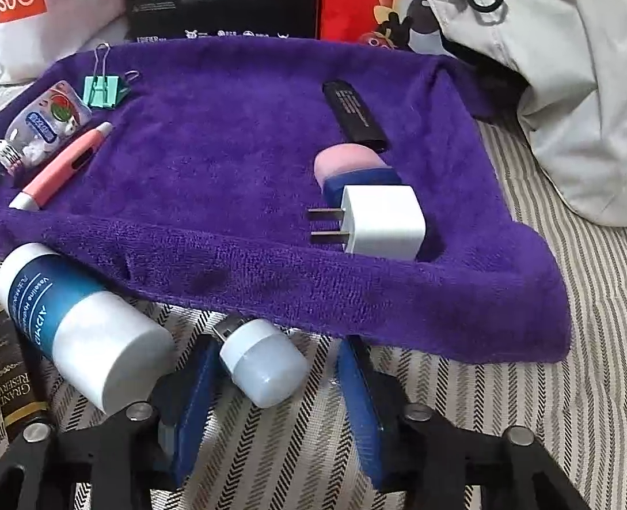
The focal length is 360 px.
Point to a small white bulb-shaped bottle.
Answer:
[266, 369]

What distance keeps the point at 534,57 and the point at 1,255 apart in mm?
305

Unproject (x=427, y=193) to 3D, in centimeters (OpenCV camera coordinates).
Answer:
(6.0, -3.2, 17.7)

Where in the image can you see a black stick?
(353, 110)

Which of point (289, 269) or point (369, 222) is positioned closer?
point (289, 269)

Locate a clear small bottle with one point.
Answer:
[42, 133]

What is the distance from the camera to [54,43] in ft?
0.834

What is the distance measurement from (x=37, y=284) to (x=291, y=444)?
0.103 metres

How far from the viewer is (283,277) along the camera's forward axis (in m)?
0.110

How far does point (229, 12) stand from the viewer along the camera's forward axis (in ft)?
0.894

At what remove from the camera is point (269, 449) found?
103mm

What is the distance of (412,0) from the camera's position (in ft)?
0.710

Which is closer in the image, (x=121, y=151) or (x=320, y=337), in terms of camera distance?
(x=320, y=337)

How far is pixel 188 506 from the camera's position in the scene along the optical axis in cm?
8.7

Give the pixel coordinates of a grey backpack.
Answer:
[577,75]

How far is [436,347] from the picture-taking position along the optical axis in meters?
0.123

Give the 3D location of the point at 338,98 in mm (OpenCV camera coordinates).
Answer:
(18, -103, 217)

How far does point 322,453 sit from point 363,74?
243 mm

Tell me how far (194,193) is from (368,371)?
0.121m

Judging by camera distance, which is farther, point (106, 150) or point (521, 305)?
point (106, 150)

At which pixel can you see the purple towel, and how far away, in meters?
[249, 219], 0.158 meters

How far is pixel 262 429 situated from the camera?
10.7cm

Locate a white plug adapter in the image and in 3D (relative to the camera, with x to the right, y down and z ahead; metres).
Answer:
(382, 222), at (0.026, -0.012, 0.130)
